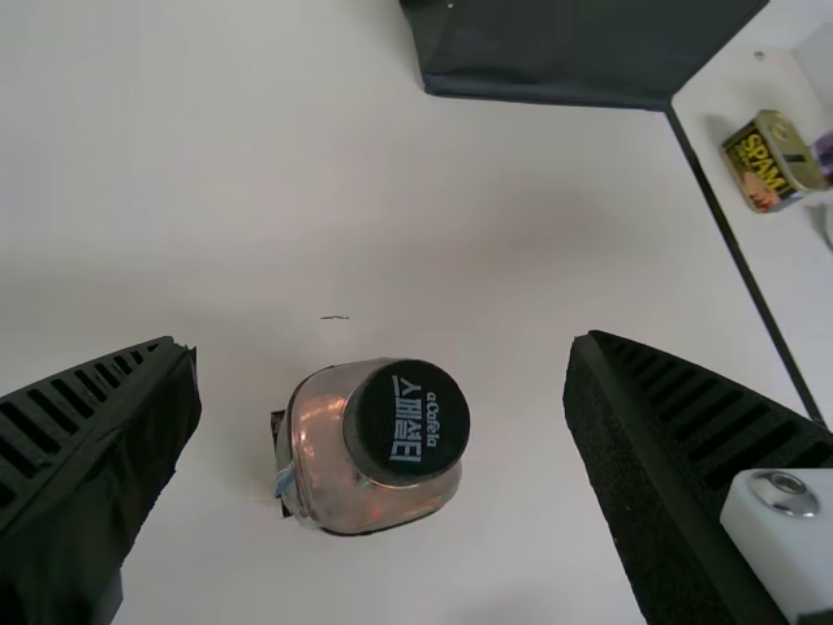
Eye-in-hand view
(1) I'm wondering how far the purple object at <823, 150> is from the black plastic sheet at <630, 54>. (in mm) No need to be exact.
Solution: 279mm
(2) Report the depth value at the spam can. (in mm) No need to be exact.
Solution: 494mm
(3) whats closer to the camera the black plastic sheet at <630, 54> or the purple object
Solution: The black plastic sheet
